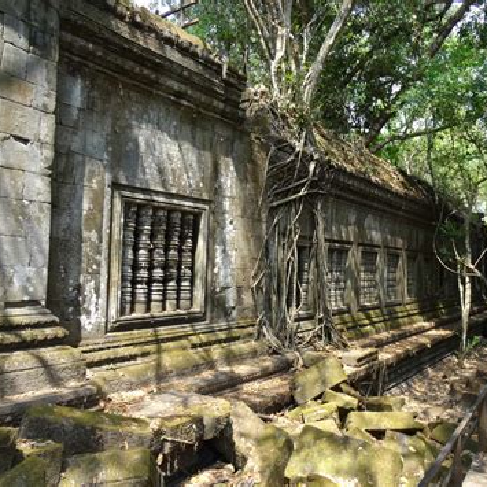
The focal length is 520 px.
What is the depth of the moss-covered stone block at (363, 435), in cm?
522.7
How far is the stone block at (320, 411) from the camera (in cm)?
546.5
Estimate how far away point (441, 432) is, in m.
6.012
